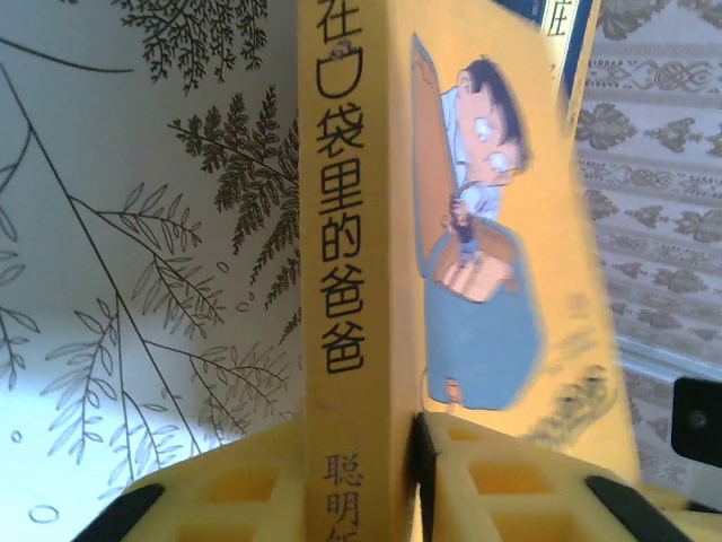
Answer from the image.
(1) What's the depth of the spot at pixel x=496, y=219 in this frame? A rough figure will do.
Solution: Its depth is about 14 cm.
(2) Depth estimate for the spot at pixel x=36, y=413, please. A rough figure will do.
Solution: It's about 9 cm away.
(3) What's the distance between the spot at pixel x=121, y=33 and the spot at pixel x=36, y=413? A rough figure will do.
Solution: Close to 8 cm.
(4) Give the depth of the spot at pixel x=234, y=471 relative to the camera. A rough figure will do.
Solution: Approximately 7 cm.
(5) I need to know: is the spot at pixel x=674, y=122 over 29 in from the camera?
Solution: Nope.
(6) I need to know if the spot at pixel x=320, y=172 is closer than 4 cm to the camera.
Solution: Nope.
